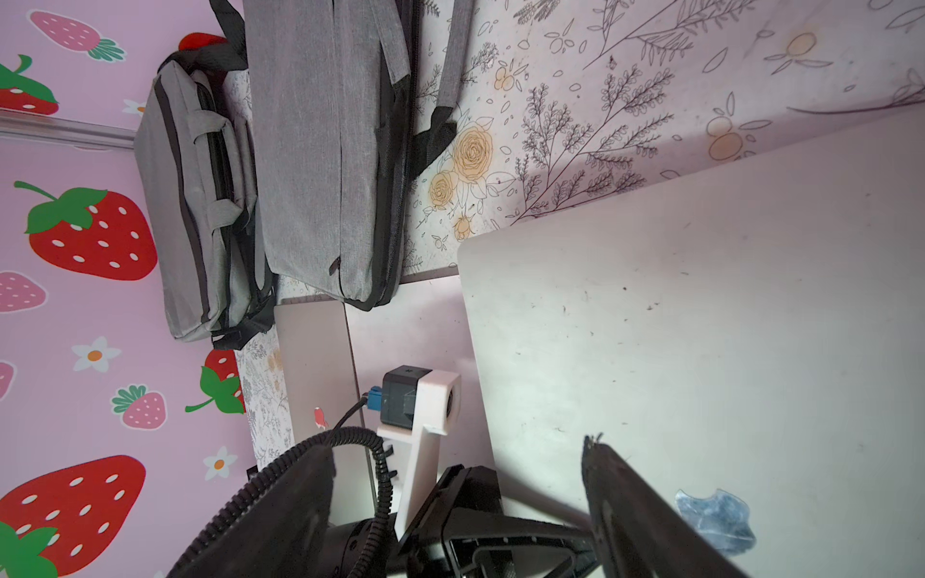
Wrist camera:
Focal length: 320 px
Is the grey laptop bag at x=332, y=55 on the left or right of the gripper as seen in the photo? left
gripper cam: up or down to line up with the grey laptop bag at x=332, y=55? up
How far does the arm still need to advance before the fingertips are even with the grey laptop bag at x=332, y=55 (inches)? approx. 11.6 inches
